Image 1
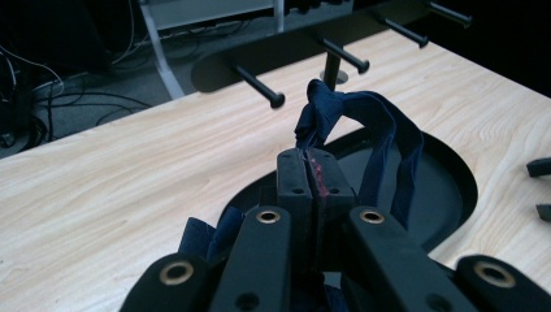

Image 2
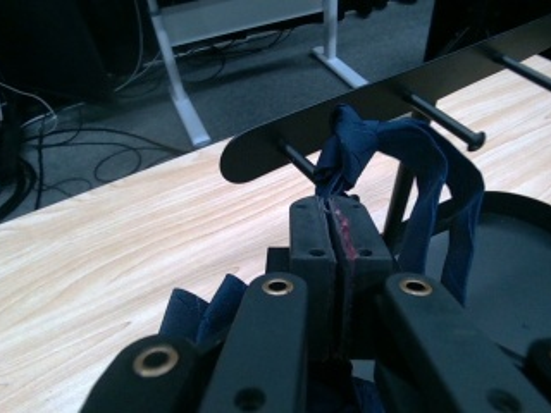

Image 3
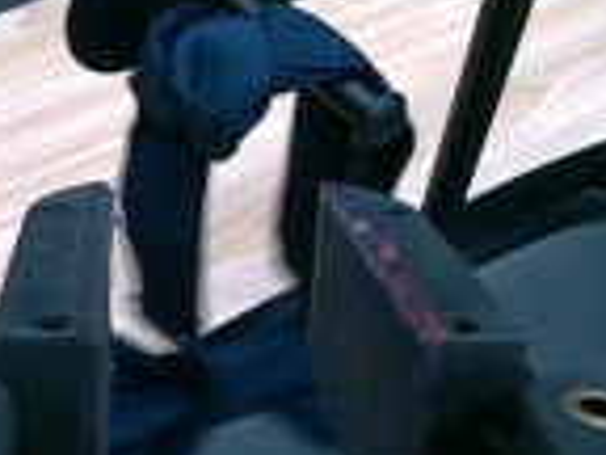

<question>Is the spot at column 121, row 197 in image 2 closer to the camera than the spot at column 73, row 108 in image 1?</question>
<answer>yes</answer>
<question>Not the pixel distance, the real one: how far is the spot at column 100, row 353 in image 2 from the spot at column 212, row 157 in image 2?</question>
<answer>~9.0 inches</answer>
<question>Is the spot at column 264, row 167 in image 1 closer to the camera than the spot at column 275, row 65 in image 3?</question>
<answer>no</answer>
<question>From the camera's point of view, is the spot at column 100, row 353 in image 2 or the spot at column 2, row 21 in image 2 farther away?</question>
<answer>the spot at column 2, row 21 in image 2</answer>
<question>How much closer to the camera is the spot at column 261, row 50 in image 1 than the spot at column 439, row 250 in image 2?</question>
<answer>6.1 inches</answer>
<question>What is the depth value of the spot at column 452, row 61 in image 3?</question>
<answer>~16.7 inches</answer>
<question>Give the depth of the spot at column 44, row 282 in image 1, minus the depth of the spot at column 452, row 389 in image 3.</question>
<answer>7.2 inches</answer>
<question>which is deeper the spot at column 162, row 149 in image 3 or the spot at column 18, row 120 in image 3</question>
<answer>the spot at column 18, row 120 in image 3</answer>
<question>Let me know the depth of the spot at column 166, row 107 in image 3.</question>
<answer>~5.4 inches</answer>
